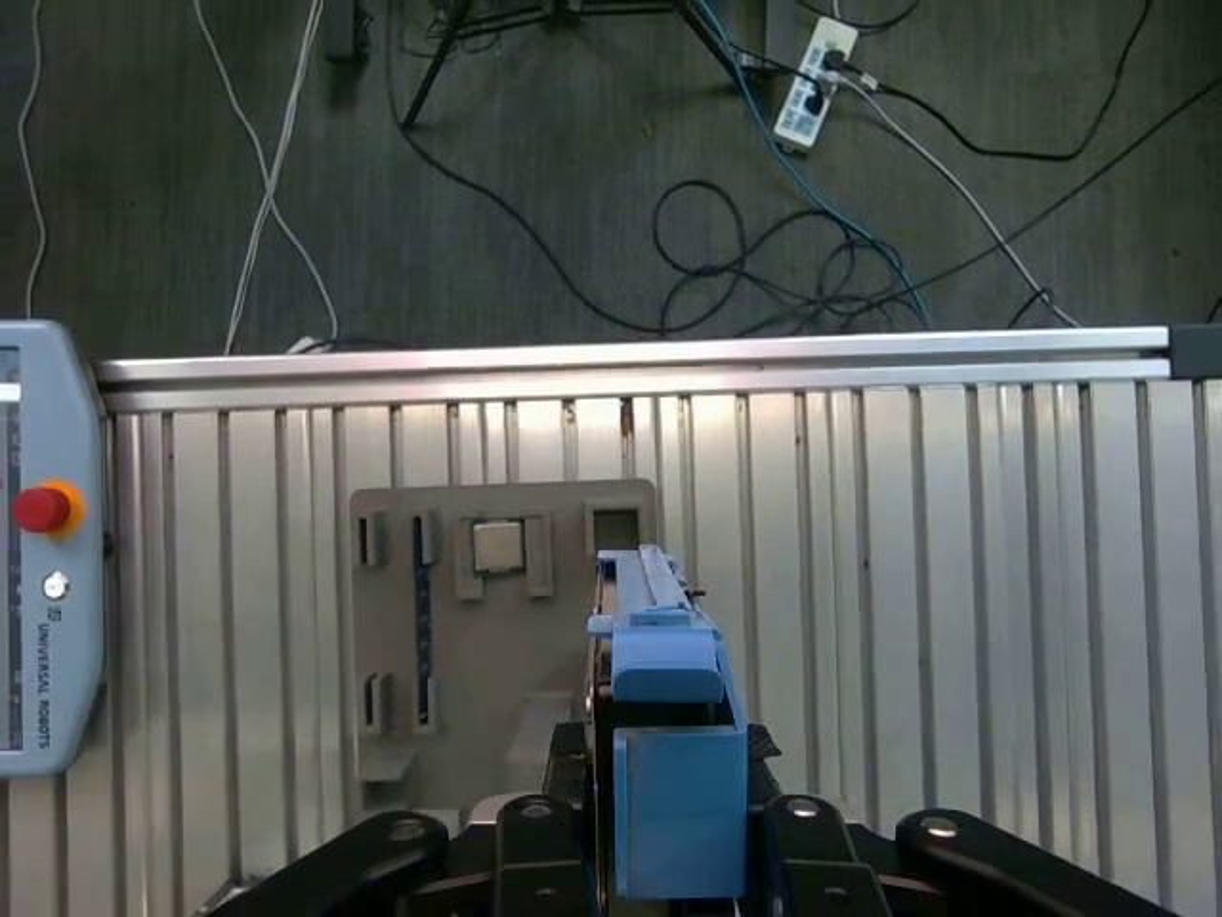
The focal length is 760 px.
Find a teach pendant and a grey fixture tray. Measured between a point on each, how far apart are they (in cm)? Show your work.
Teach pendant: pixel (39, 633), depth ≈ 48.4 cm
Grey fixture tray: pixel (442, 575), depth ≈ 51.1 cm
Gap across the image ≈ 25.8 cm
Depth gap = 51.1 − 48.4 = 2.7 cm
Distance = √(gap across the image² + depth gap²) = √(25.8² + 2.7²) = 25.9 cm
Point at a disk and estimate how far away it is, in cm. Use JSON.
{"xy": [667, 660], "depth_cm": 12.6}
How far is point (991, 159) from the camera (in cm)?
138.3
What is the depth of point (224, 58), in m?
1.378
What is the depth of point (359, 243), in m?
1.374
